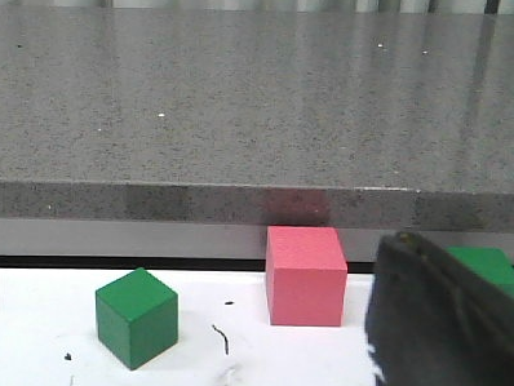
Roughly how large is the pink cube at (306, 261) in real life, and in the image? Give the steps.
Real span ~ 8.1 cm
Opposite edges: (306, 227), (306, 324)
Span in pixels = 324 - 227 = 97 px
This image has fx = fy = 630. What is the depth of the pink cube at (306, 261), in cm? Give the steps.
Depth = focal length * real span / span in pixels = 630 * 8.1 / 97 = 52.6 cm
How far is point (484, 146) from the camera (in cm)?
64.0
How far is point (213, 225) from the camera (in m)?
0.590
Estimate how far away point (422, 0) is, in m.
1.145
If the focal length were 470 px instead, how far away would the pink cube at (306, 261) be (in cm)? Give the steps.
Depth = focal length * real span / span in pixels = 470 * 8.1 / 97 = 39.2 cm
